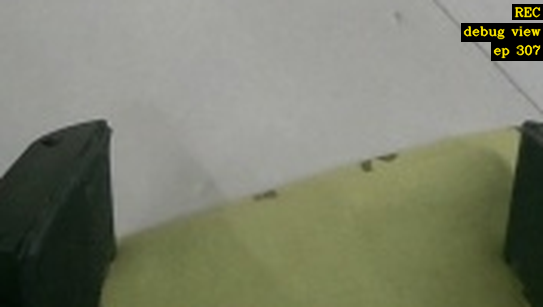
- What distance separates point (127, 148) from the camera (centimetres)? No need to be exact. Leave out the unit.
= 12
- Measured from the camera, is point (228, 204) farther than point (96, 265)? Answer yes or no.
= yes
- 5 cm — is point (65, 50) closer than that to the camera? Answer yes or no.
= no
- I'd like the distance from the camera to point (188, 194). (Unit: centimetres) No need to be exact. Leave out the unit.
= 11
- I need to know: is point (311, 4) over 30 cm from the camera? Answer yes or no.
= no
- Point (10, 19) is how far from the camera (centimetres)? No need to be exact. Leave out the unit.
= 13
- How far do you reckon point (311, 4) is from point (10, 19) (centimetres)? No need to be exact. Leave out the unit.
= 6
